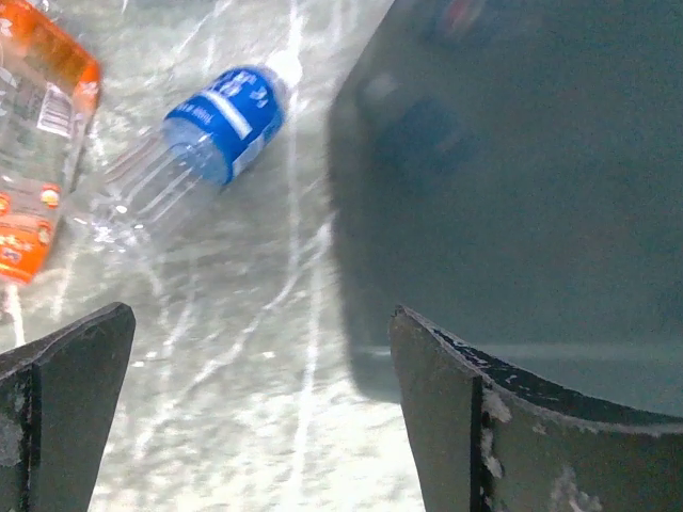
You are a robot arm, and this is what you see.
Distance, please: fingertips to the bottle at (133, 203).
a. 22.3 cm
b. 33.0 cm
a.
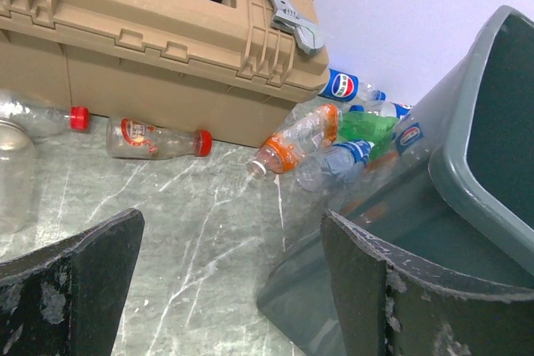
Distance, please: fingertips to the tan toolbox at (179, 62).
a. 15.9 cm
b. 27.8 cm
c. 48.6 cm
b.
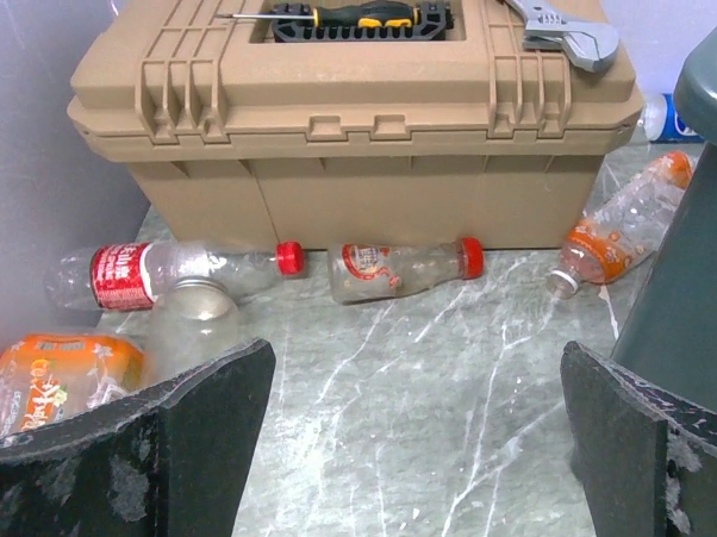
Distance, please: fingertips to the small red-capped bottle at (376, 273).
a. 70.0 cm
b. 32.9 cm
b.
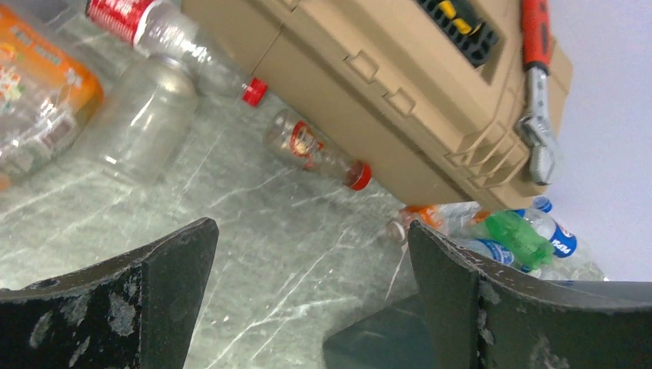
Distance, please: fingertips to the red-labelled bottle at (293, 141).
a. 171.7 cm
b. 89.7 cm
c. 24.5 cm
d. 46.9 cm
c.
